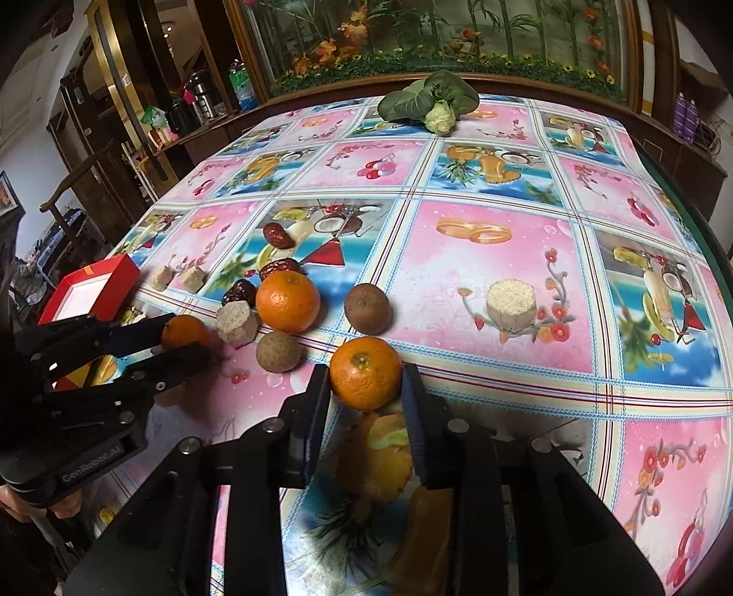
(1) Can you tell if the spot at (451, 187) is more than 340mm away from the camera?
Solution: nope
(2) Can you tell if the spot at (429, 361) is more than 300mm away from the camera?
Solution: nope
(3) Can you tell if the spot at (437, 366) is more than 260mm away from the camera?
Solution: nope
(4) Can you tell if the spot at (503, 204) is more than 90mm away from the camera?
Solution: yep
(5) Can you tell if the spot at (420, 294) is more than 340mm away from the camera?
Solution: nope
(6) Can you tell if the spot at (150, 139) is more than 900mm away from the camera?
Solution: yep
